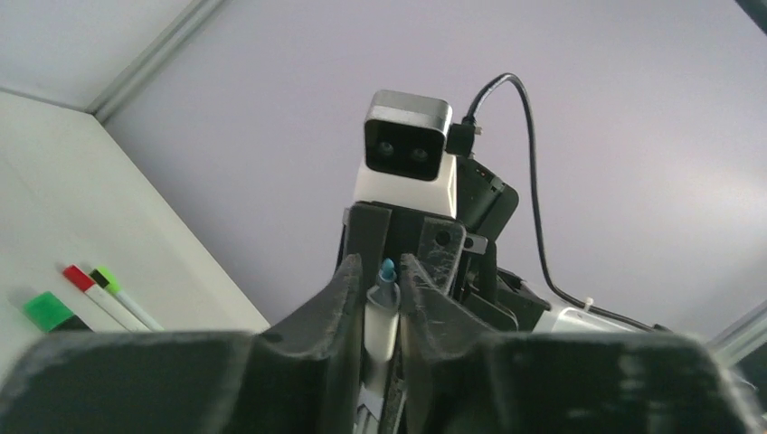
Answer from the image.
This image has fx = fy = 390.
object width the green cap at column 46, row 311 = 0.032 metres
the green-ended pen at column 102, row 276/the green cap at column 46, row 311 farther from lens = the green-ended pen
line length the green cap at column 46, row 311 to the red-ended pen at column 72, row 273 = 0.065 metres
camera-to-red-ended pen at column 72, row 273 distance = 0.402 metres
